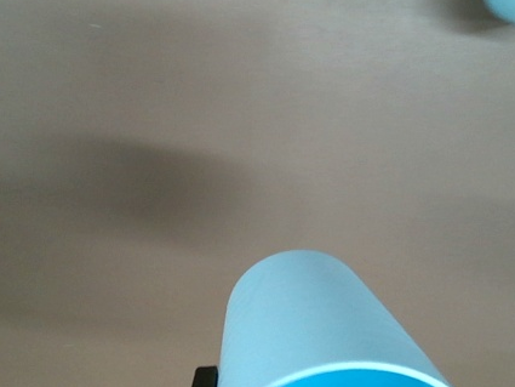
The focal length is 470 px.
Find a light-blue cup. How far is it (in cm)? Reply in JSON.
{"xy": [316, 357], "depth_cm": 11.7}
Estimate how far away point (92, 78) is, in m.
0.336
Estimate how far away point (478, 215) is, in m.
0.377
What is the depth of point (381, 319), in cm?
14.6
